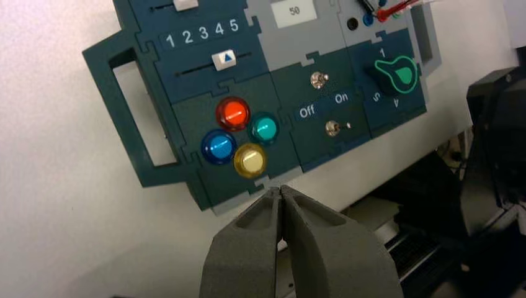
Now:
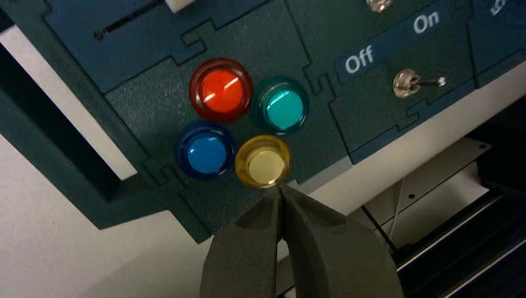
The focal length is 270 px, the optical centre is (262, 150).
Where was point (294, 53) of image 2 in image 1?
[273, 101]
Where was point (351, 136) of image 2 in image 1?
[302, 154]
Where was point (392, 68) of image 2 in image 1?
[325, 118]
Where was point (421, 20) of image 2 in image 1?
[338, 97]
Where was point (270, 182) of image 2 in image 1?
[253, 172]
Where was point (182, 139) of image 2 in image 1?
[207, 137]
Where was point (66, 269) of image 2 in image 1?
[67, 253]
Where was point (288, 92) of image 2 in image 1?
[268, 121]
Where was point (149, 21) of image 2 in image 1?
[204, 73]
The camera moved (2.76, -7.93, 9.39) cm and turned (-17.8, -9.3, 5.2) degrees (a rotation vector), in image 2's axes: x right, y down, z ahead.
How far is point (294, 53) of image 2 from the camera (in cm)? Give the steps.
Same point in image 1: (273, 101)
Lens distortion: small
Without the rotation = (273, 101) rotated by (17.8, 9.3, -5.2) degrees = (312, 1)
Parallax in y = 1 - 53 = -52 px
Pixels from centre = 1 - 150 = -149 px
Depth = (focal length × move down - pixels from centre × move ahead) / parallax = (270 × (-7.93) - (-149) × 9.39) / (-52) = (-2141.1 - (-1399.11)) / (-52) = -741.99 / (-52) = 14.3 cm
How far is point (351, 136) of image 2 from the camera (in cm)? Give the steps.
Same point in image 1: (302, 154)
Lens distortion: small
Without the rotation = (302, 154) rotated by (17.8, 9.3, -5.2) degrees = (348, 60)
Parallax in y = 60 - 136 = -76 px
Pixels from centre = 60 - 150 = -90 px
Depth = (focal length × move down - pixels from centre × move ahead) / parallax = (270 × (-7.93) - (-90) × 9.39) / (-76) = (-2141.1 - (-845.1)) / (-76) = -1296 / (-76) = 17.1 cm
